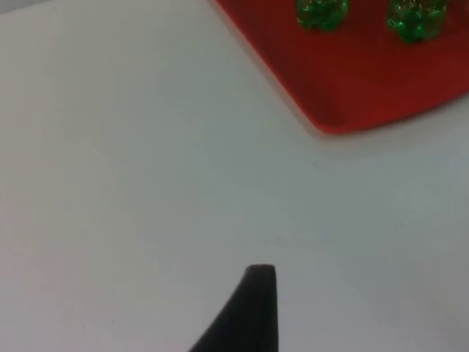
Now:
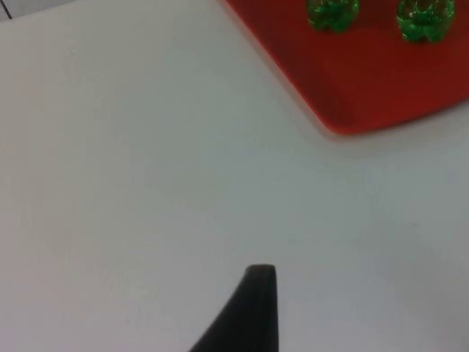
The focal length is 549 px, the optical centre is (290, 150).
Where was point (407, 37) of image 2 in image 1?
[396, 37]
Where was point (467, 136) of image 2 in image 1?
[456, 136]
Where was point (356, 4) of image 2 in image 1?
[344, 4]
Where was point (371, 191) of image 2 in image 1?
[360, 192]
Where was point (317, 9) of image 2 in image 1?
[306, 8]
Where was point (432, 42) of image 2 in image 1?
[421, 42]
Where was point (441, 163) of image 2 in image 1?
[430, 164]
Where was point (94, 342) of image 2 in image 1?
[78, 345]
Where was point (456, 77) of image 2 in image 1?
[446, 77]
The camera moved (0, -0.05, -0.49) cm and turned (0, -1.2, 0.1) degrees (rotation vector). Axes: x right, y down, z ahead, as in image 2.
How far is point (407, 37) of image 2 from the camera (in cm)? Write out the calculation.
In image 1: (396, 37)
Lens distortion: small
With the camera's turn undone = (396, 37) rotated by (0, 1.2, -0.1) degrees = (408, 36)
Disparity in x = 408 - 407 = 1 px, too small to triangulate
Depth by eye: about 60.8 cm
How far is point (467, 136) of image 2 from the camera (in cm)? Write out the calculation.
In image 1: (456, 136)
Lens distortion: small
With the camera's turn undone = (456, 136) rotated by (0, 1.2, -0.1) degrees = (469, 136)
Disparity in x = 469 - 467 = 2 px, too small to triangulate
Depth by eye: about 52.3 cm
